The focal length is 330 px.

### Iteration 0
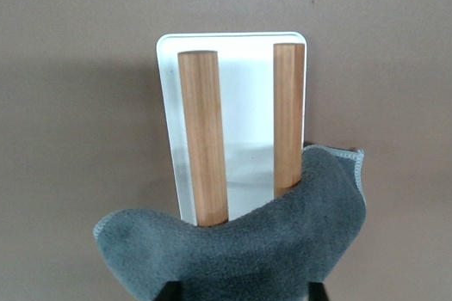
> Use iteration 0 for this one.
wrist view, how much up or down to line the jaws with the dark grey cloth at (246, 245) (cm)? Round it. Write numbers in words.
Three centimetres up.

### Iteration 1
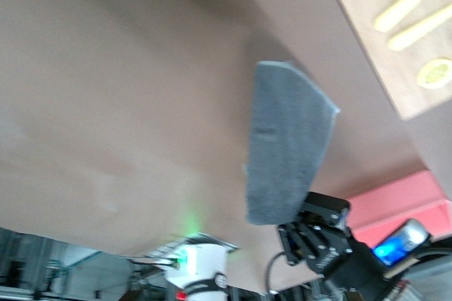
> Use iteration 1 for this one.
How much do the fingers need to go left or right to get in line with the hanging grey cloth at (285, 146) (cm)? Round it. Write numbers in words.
Three centimetres to the right.
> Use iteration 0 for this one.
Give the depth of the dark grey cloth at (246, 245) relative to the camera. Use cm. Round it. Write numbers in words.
Fifteen centimetres.
